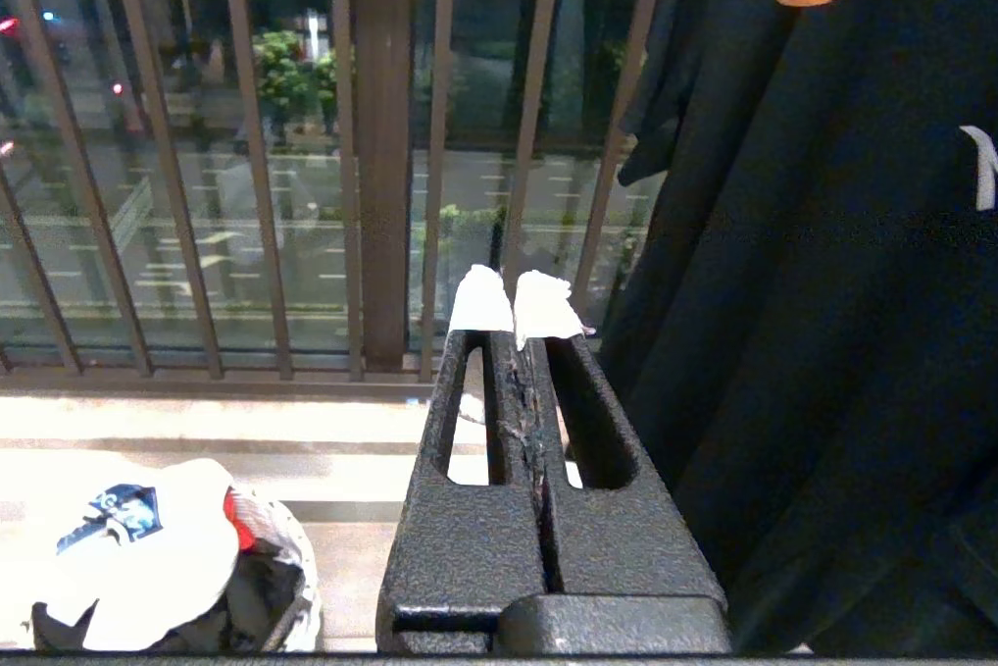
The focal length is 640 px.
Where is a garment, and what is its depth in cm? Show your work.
Location: (145, 553)
Edge pixels: (90, 500), (209, 607)
Size in the image = sqrt((209 - 90)^2 + (607 - 500)^2) = 160 px
True size: about 19.9 cm
Distance from the camera = focal length * true size / size in the image = 640 * 19.9 / 160 = 79.6 cm
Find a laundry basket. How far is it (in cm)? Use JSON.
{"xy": [296, 573], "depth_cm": 85.0}
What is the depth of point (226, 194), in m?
0.94
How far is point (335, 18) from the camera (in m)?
0.77
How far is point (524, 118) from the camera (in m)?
0.86
